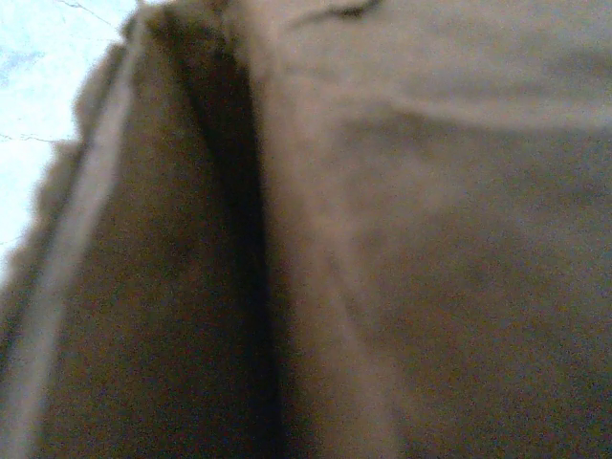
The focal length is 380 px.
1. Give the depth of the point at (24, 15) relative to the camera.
The point at (24, 15) sits about 15.7 centimetres away.
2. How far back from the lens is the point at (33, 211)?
About 17.0 centimetres from the camera.
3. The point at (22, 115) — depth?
Its depth is about 16.2 centimetres.
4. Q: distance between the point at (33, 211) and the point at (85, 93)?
My estimate is 5.9 centimetres.
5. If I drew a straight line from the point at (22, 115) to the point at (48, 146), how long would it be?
About 1.6 centimetres.
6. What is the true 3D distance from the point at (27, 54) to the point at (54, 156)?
The distance is about 4.3 centimetres.
